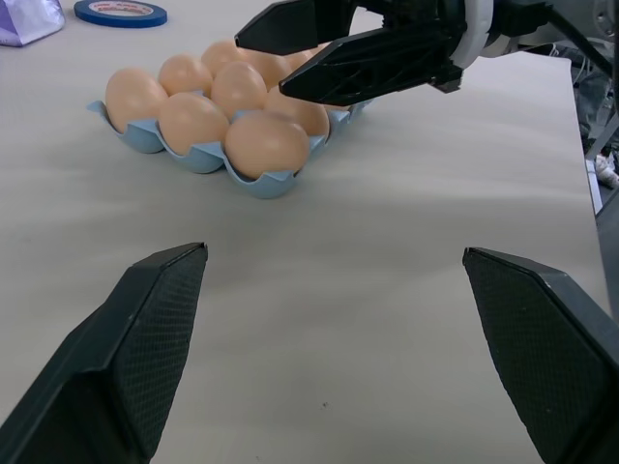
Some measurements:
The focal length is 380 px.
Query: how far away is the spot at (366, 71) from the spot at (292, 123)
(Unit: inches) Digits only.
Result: 1.6
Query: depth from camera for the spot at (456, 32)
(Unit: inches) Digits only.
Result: 6.1
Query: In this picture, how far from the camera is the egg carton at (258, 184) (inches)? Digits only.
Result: 7.0
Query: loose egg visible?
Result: No.
